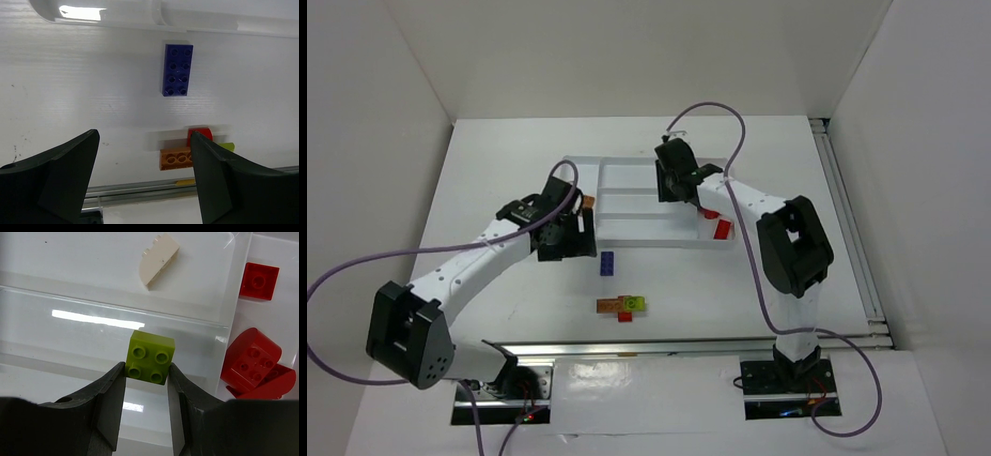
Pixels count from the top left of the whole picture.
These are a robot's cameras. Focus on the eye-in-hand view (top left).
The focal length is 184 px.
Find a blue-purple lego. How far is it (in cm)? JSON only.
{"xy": [177, 70], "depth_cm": 22.2}
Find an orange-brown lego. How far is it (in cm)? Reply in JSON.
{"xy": [177, 158], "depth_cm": 26.0}
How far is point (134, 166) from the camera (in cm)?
29.1
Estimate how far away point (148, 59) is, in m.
0.219
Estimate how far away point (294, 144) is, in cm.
33.2
